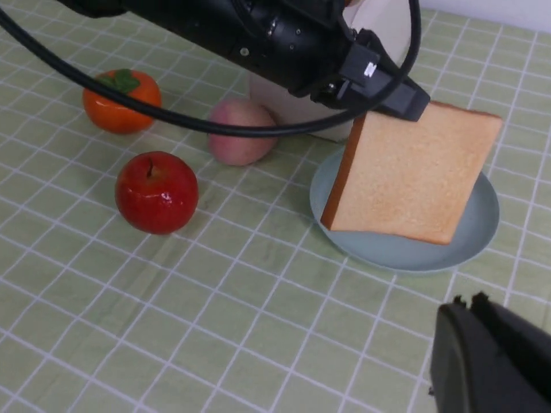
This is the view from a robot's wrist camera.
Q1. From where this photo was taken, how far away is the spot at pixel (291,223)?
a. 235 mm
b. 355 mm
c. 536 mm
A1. c

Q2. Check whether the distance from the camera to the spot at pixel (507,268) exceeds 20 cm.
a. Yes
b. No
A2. a

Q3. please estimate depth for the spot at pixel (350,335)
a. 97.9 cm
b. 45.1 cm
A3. b

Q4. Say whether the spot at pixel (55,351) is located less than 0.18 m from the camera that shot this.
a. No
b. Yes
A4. a

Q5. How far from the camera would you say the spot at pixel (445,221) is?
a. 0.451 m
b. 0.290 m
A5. a

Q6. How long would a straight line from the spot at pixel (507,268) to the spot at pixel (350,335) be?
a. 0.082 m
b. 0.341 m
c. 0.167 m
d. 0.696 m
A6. c

